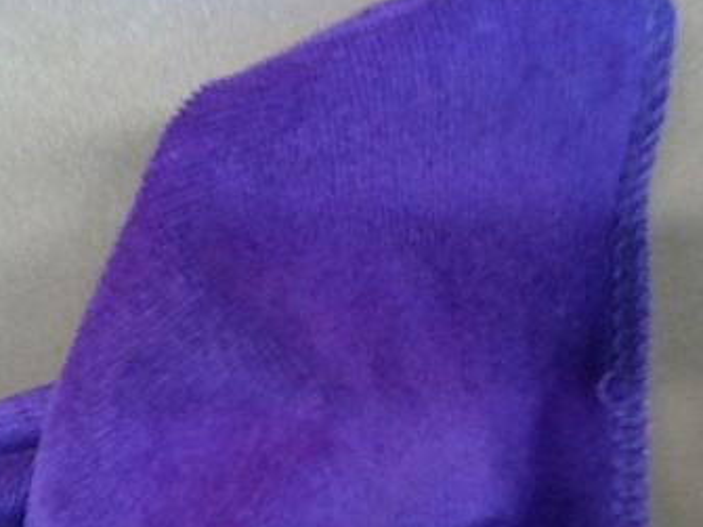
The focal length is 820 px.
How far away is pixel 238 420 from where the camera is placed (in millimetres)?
127

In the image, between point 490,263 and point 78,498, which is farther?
point 490,263

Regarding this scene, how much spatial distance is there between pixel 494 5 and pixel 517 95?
0.015m

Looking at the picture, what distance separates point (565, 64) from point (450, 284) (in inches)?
1.59

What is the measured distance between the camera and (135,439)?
124 mm

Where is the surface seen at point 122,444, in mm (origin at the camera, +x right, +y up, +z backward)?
(-36, -28, -123)

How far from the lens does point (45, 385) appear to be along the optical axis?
0.150 metres

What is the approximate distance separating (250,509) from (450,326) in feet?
0.150

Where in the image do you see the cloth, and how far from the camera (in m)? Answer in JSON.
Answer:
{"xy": [324, 433], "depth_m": 0.130}

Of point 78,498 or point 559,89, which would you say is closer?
point 78,498

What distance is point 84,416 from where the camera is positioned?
12.4cm

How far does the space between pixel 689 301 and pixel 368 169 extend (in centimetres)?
6.3

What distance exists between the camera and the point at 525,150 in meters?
0.140

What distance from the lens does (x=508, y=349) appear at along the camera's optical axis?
0.466 ft

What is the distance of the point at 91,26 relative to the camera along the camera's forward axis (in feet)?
0.469

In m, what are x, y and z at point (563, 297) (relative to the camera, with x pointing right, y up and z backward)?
(0.036, -0.006, -0.143)

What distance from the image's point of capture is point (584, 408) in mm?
144
